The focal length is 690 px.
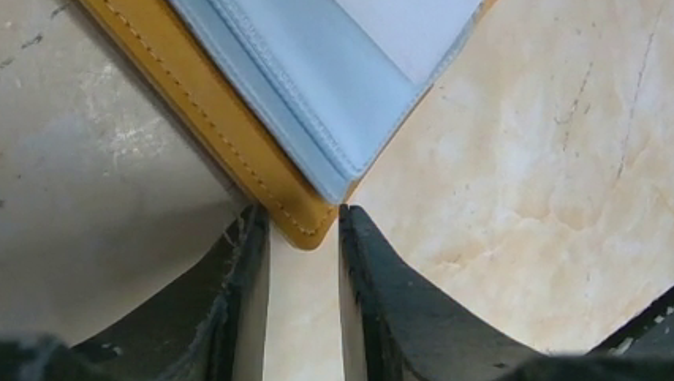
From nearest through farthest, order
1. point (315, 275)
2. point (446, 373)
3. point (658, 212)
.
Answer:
1. point (446, 373)
2. point (315, 275)
3. point (658, 212)

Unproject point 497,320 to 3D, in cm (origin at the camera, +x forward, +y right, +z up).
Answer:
(22.1, 5.0, -4.0)

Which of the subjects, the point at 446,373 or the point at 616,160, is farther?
the point at 616,160

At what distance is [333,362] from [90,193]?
8.0cm

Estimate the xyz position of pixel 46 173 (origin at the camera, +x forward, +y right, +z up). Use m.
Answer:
(0.121, -0.053, 0.003)

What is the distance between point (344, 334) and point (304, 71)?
0.061 m

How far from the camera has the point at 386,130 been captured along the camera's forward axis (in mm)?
162

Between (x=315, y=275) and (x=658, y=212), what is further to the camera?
(x=658, y=212)

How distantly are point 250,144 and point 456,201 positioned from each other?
0.077 metres

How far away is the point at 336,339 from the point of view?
177mm

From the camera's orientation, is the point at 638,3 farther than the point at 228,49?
Yes

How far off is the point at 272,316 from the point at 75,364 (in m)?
0.123

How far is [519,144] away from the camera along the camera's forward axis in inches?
8.42

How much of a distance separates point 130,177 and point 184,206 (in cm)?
1.4

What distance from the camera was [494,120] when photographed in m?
0.203

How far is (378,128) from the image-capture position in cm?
16.0

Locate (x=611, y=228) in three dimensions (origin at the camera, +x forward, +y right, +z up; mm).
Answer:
(259, 101, -13)

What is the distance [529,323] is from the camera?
23.4 centimetres

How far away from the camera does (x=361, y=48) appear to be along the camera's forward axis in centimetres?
15.1

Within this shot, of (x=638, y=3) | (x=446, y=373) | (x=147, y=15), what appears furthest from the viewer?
(x=638, y=3)

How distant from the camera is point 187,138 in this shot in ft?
0.456

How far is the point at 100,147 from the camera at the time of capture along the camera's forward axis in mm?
127

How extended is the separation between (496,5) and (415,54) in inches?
1.88
